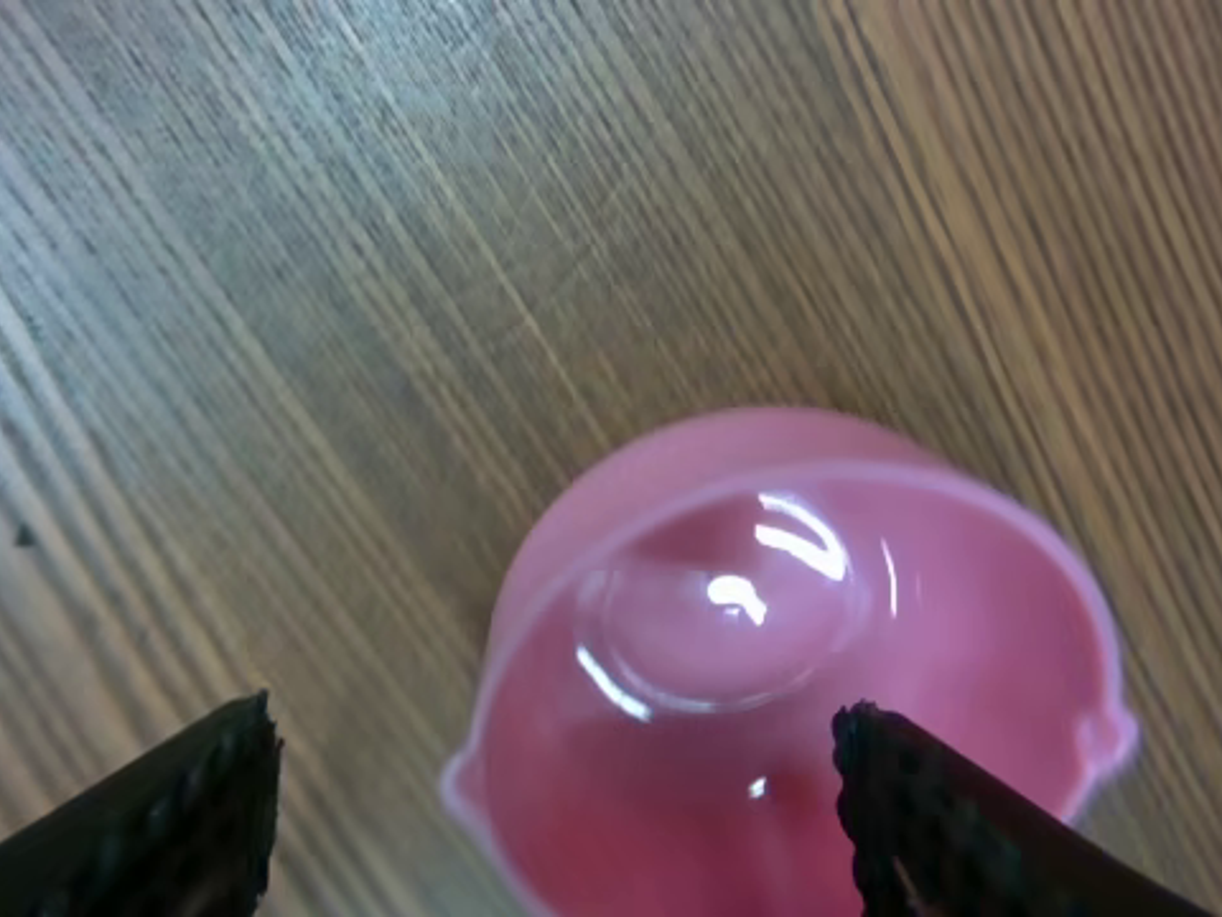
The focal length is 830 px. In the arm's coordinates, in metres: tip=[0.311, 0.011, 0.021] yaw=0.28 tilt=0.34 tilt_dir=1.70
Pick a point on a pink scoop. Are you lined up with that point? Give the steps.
Pink scoop: at (772, 574)
Spot straight below the gripper: (559, 663)
Error right in the image ≈ 0.033 m
Error up in the image ≈ 0.013 m
Image right, in the arm's axes = (cos(yaw), sin(yaw)) = (cos(0.28), sin(0.28)) = (0.961, 0.276)
Image up, in the arm's axes = (-sin(yaw), cos(yaw)) = (-0.276, 0.961)
Move = error right · image right + error up · image up = 0.033 · (0.961, 0.276) + 0.013 · (-0.276, 0.961) = (0.028, 0.022) m
Target = tip + move = (0.311, 0.011) + (0.028, 0.022) = (0.339, 0.033) m
Length of the move = √(0.028² + 0.022²) = 0.036 m
Lined up (within 0.02 m)? 0.036 ≥ 0.02, so no
